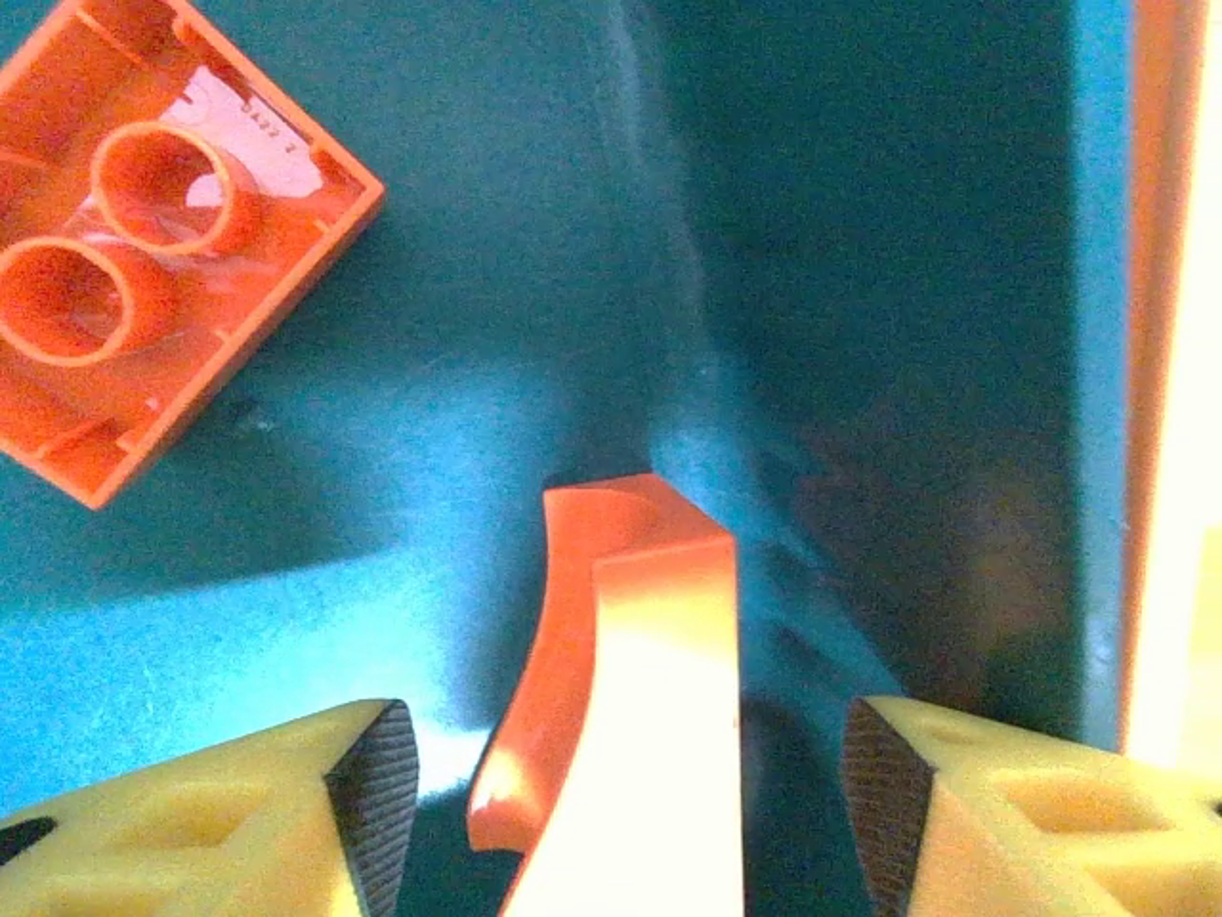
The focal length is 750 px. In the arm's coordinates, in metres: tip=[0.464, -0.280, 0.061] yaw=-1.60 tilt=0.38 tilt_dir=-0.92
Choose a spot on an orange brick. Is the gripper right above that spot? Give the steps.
Orange brick: at (621, 648)
Going straight down, the gripper lands at: (631, 732)
Gap right in the picture ~ -0.001 m
Gap up in the picture ~ 0.013 m
Picture right, in the arm's axes = (cos(yaw), sin(yaw)) = (cos(-1.60), sin(-1.60)) = (-0.029, -1.000)
Picture up, in the arm's axes = (-sin(yaw), cos(yaw)) = (1.000, -0.029)
Move = gap right * picture right + gap up * picture up = -0.001 * (-0.029, -1.000) + 0.013 * (1.000, -0.029) = (0.013, 0.001) m
New position = tip + move = (0.464, -0.280) + (0.013, 0.001) = (0.477, -0.279) m
Distance to move = sqrt(0.013**2 + 0.001**2) = 0.013 m
Lined up (within 0.02 m)? 0.013 < 0.02, so yes
